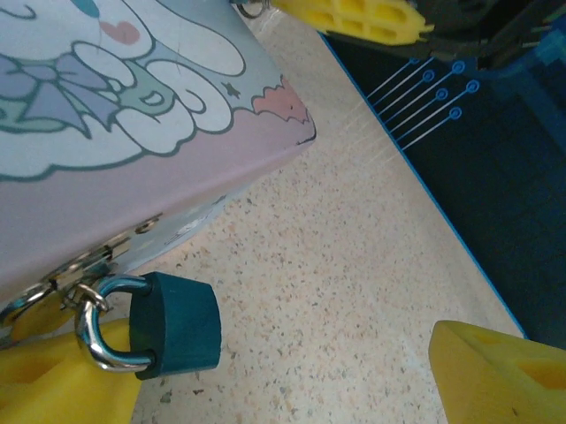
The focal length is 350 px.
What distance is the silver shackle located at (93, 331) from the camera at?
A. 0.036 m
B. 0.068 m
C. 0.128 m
B.
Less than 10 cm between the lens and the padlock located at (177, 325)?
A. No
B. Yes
B.
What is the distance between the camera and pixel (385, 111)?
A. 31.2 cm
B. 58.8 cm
B.
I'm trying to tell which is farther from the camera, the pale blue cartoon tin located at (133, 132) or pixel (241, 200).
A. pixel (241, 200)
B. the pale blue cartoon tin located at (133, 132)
A.
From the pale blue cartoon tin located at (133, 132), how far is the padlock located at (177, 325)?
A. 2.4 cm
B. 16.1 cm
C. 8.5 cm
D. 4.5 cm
D.
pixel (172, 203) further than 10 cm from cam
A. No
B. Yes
A.
